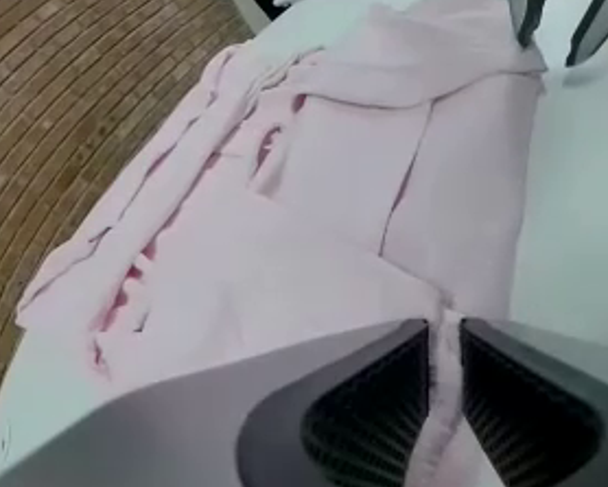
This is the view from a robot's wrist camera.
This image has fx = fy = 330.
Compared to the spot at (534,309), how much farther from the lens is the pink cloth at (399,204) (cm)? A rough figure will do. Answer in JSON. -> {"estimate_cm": 6}
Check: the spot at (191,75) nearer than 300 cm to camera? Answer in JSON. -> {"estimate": true}
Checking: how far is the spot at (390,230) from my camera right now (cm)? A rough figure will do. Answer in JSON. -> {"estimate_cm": 17}
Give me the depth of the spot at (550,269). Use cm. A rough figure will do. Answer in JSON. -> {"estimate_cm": 12}
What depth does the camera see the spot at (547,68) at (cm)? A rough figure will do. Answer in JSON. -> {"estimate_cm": 17}
